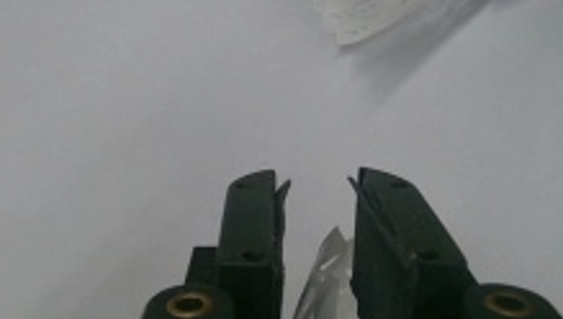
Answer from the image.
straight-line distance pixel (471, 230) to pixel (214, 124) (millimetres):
86
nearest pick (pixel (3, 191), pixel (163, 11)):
pixel (3, 191)
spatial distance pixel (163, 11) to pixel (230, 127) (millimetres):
65
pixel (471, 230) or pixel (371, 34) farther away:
pixel (371, 34)
